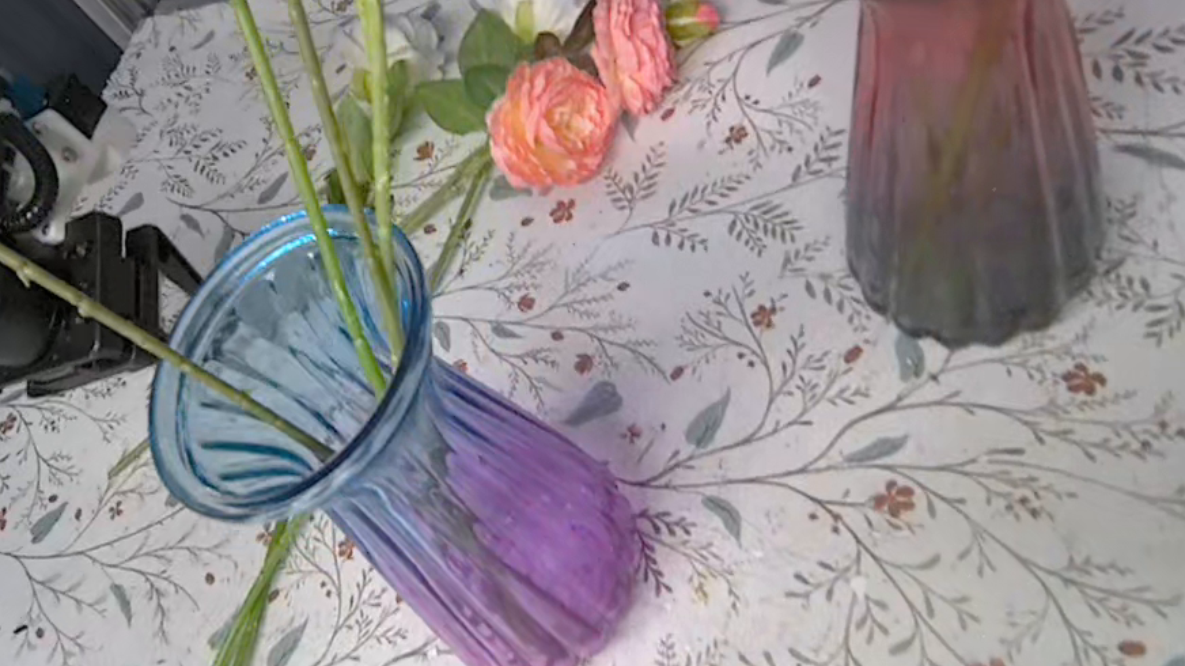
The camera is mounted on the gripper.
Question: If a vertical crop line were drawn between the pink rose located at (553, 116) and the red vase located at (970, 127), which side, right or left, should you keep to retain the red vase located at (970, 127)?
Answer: Right.

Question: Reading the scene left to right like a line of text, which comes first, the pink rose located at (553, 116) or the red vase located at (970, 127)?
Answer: The pink rose.

